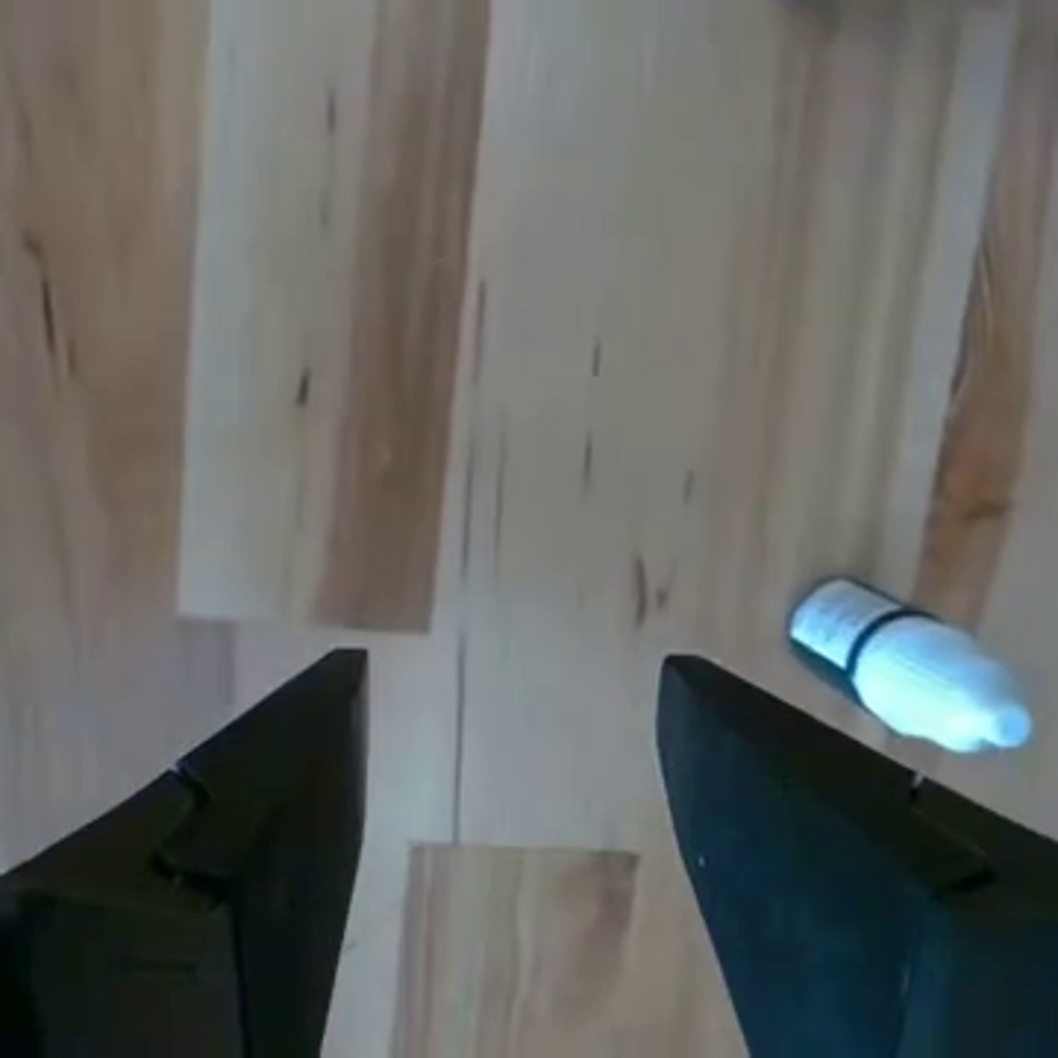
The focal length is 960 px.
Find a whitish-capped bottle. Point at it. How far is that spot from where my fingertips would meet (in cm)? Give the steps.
Where the fingertips would meet: at (533, 706), depth: about 11.0 cm
Whitish-capped bottle: at (909, 668), depth: about 14.3 cm
Forward = object depth - fingertip depth = 14.3 - 11.0 = 3.3 cm
Right of the fingertips: about 6.0 cm
Down from the fingertips: about 0.0 cm
Distance = sqrt(forward^2 + right^2 + down^2) = sqrt(3.3^2 + 6.0^2 + 0.0^2) = 6.8 cm
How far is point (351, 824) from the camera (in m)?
0.09
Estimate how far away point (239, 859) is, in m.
0.06
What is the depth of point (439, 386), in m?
0.16
